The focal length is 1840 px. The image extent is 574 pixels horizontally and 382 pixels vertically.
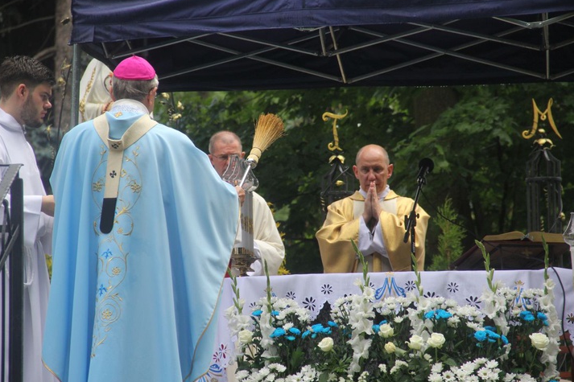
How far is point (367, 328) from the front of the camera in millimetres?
9197

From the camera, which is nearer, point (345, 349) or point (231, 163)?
point (345, 349)

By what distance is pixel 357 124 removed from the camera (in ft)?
76.3

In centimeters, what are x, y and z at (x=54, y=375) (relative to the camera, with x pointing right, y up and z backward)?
(-123, -98, -976)

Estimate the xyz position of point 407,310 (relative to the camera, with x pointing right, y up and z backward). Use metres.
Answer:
(0.62, -0.61, -9.38)

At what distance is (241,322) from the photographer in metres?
9.94

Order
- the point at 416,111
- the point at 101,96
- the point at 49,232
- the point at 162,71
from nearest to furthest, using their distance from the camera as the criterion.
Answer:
the point at 49,232 < the point at 162,71 < the point at 101,96 < the point at 416,111

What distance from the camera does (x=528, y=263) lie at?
424 inches

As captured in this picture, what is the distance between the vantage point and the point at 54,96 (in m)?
28.4

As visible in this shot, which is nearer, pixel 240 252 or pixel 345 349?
pixel 345 349

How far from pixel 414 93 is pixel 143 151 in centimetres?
1278

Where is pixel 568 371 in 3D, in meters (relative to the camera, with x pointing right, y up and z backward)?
(1.69, -1.09, -11.07)

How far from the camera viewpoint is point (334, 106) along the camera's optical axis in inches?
926

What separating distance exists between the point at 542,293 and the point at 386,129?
45.5ft

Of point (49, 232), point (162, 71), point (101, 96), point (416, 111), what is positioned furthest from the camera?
point (416, 111)

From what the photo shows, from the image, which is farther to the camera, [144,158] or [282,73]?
[282,73]

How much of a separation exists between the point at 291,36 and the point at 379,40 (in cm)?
89

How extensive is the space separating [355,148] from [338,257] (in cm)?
959

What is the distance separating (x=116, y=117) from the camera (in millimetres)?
9350

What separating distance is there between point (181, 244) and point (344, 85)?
4.98 meters

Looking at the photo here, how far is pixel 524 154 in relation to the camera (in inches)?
889

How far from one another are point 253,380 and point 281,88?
511 cm

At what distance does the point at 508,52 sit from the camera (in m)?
13.5
